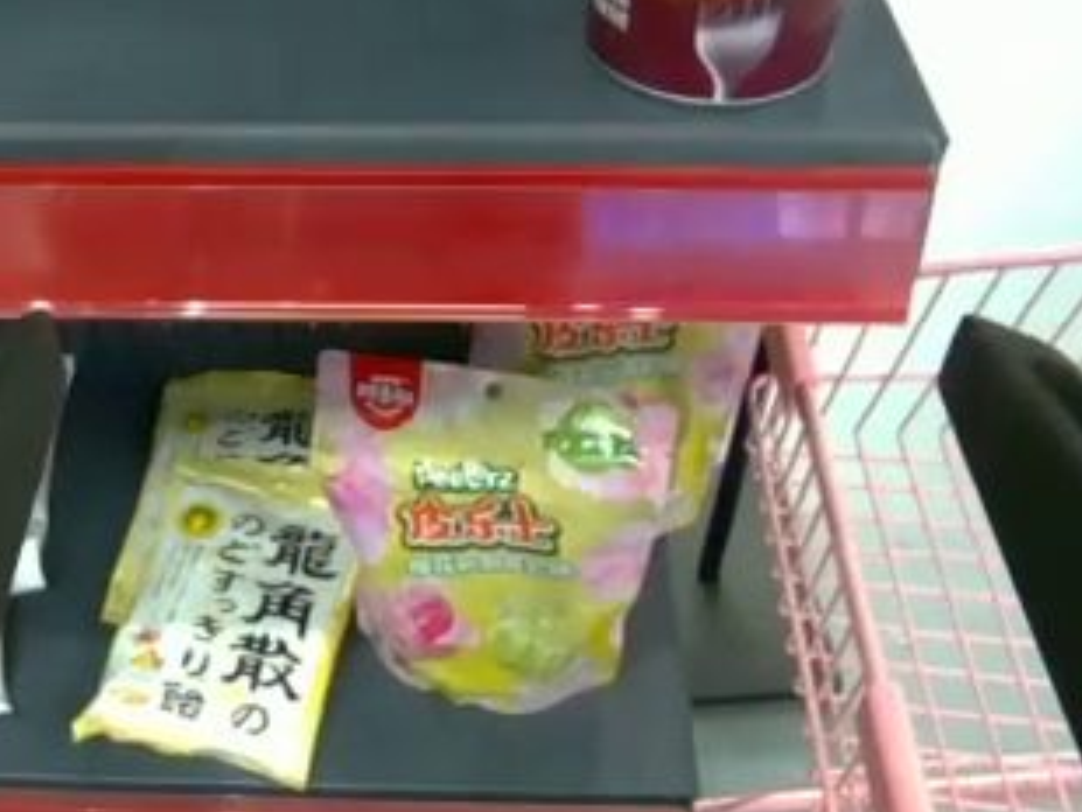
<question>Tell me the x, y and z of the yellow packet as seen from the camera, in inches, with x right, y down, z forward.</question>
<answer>-3.8, 5.3, 25.1</answer>
